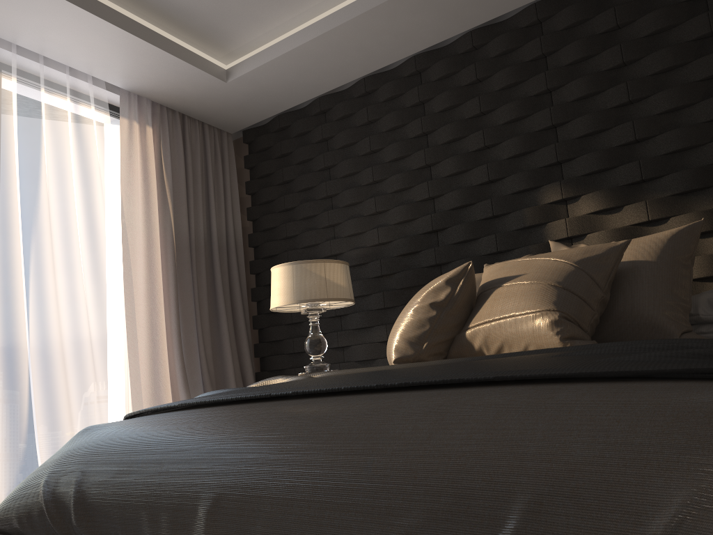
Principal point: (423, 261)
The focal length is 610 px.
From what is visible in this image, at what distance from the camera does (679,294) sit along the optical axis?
86.2 inches

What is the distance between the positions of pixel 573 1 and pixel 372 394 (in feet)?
8.82

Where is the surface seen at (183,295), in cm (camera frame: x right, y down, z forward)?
(-155, 22, 395)

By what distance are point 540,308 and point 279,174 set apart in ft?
9.26

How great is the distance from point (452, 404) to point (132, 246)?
3.21 metres

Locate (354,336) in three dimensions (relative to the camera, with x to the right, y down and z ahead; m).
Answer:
(-0.44, 0.47, 3.85)

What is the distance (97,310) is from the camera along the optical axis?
348cm

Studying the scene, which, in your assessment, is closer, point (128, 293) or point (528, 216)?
point (528, 216)

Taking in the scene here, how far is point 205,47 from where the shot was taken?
3769mm

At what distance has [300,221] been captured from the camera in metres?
4.21

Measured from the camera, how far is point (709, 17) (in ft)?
9.13

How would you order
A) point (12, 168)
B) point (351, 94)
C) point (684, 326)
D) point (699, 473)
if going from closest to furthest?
1. point (699, 473)
2. point (684, 326)
3. point (12, 168)
4. point (351, 94)

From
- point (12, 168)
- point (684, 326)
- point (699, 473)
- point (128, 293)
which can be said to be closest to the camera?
point (699, 473)

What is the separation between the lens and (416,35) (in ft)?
11.6

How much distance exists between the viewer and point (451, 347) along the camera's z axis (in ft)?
7.29

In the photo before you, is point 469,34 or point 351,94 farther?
point 351,94

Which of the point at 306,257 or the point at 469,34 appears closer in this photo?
the point at 469,34

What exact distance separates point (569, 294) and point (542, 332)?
0.18 metres

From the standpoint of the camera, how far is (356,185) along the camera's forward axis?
13.0ft

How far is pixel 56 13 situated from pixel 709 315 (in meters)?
3.27

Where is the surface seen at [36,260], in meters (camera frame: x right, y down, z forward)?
(-2.02, -0.01, 3.19)

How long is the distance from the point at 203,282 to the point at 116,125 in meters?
1.25

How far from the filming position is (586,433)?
85 cm
